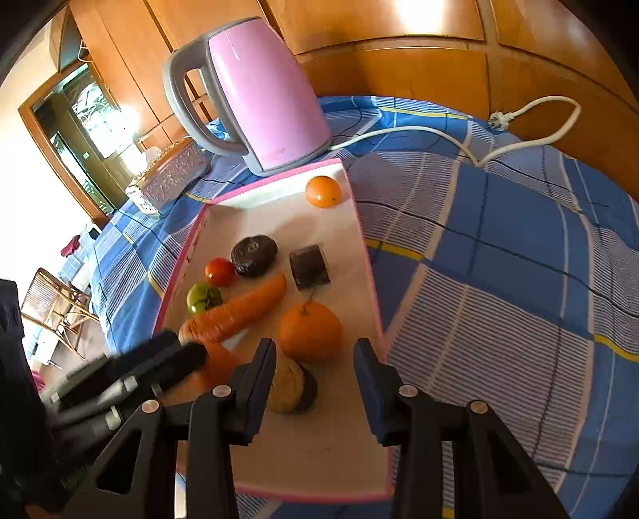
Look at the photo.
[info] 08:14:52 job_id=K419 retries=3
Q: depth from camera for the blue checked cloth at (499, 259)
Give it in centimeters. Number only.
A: 16.0
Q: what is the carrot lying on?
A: the carrot is lying on a pale tray with a pinkish-red rim.
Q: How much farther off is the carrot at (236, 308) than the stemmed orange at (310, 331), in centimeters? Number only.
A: 3.9
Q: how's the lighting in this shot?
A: bright, with daylight from one side
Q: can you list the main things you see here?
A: there's a pink and grey kettle, a white cable, a tray of fruit and veg, a blue checked cloth, a wicker-style chair and black gripper fingers.
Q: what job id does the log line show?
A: the job id in the log line is K419.
